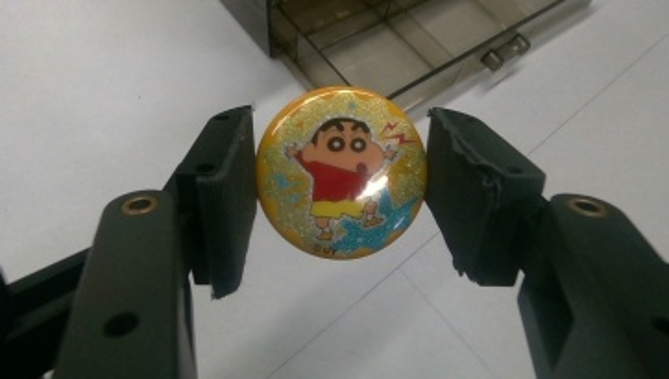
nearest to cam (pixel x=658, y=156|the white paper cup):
White paper cup not found
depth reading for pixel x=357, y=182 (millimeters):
105
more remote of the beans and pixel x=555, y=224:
No beans in this image
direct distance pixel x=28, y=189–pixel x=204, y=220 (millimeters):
165
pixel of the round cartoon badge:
x=342, y=172
